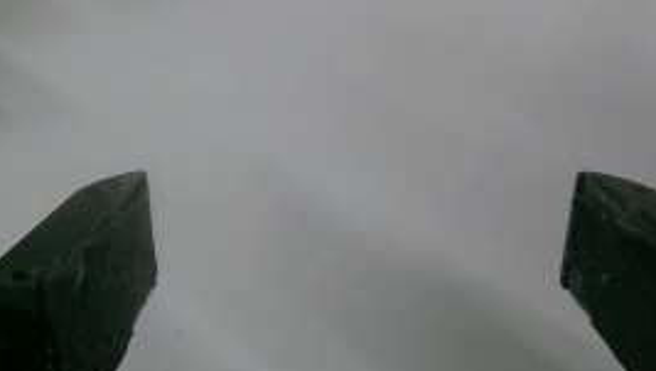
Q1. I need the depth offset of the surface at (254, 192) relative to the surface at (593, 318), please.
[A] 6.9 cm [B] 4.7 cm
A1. [A] 6.9 cm

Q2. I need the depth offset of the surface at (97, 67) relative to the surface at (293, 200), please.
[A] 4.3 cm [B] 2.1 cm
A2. [A] 4.3 cm

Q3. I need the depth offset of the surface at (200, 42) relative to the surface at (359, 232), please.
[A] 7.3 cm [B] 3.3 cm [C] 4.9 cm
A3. [C] 4.9 cm

